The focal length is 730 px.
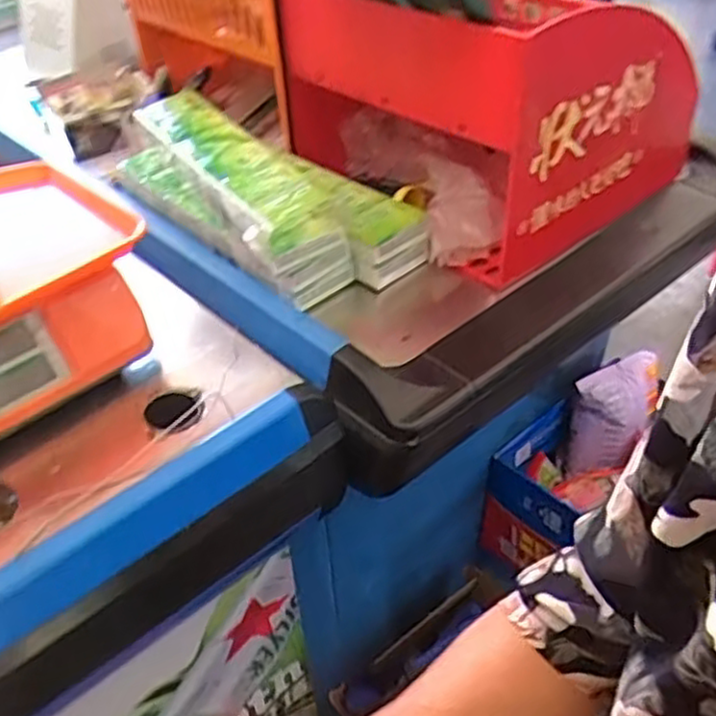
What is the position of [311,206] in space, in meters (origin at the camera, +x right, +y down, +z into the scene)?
(-0.041, -0.130, 0.647)

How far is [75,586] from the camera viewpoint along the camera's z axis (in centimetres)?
48.7

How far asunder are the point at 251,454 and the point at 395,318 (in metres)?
0.254

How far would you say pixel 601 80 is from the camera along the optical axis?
0.658 metres

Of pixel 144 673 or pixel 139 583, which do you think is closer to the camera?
pixel 139 583

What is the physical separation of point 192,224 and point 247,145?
10.0 centimetres

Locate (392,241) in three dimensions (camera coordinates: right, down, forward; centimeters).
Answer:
(3.1, -10.8, 70.8)

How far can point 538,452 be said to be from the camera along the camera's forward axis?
1029 mm

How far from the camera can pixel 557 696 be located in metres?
0.366

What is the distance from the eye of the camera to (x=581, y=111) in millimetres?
659

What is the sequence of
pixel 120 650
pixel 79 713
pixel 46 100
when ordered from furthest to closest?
pixel 46 100 > pixel 79 713 > pixel 120 650

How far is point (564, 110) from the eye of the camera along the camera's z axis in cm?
64.1

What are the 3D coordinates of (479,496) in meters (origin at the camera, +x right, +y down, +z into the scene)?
(0.169, 0.196, 1.030)

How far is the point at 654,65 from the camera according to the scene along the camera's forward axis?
70.5cm

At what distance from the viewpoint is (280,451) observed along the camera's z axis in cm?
58.1

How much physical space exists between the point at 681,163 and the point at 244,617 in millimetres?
671

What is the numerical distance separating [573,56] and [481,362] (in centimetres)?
24.9

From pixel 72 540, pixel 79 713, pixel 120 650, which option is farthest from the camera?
pixel 79 713

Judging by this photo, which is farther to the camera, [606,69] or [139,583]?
[606,69]

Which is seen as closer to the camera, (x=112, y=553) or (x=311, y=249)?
(x=112, y=553)

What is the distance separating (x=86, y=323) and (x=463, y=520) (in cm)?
61.8

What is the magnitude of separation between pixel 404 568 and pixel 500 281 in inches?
16.68

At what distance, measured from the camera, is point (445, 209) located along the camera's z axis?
77.0 cm
